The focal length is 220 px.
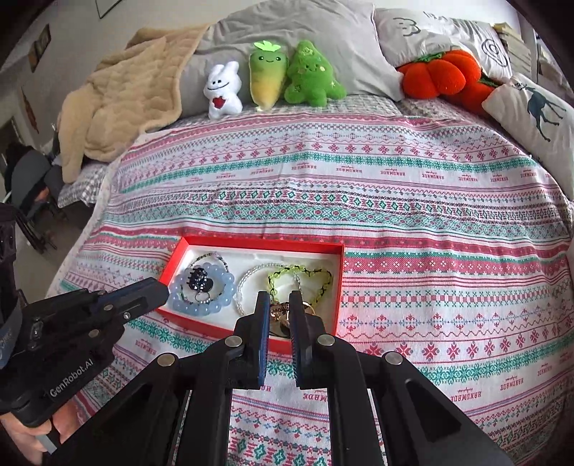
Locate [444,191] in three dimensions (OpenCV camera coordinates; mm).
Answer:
(250, -77, 263)

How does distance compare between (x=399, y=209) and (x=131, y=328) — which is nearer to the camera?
(x=131, y=328)

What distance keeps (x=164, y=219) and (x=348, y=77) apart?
61.9 centimetres

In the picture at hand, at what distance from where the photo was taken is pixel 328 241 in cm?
25.1

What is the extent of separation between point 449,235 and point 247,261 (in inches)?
9.65

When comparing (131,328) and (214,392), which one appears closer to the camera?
(214,392)

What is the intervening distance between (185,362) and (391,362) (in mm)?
74

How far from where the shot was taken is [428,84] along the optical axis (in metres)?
0.422

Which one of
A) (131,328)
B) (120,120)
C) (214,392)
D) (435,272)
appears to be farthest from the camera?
(120,120)

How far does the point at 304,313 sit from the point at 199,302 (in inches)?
5.43

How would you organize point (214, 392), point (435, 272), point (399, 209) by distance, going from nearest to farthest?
point (214, 392) < point (435, 272) < point (399, 209)

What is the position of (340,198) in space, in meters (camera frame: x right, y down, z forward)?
(0.080, -0.058, 0.282)

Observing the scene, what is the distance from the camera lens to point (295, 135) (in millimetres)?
369

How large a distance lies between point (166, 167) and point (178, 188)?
121 mm

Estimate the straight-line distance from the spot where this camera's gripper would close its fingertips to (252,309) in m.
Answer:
0.071

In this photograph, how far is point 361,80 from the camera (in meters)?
0.502

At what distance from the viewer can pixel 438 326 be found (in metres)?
0.161

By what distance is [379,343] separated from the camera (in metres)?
0.171

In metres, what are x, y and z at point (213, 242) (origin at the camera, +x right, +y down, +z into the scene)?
(-0.073, 0.000, 0.232)

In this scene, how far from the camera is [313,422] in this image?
0.462ft

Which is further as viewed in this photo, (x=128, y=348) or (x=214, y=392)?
(x=128, y=348)

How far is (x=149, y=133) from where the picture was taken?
21.61 inches

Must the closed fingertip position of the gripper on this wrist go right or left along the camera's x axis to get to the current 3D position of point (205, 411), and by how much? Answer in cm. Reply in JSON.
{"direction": "left", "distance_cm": 2.2}

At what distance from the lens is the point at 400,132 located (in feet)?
1.052

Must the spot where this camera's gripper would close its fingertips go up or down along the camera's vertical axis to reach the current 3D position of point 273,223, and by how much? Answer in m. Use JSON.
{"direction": "up", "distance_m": 0.060}

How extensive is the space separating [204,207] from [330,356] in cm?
29.9

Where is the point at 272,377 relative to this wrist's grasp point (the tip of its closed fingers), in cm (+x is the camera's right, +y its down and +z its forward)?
(-0.9, 8.5, 4.0)
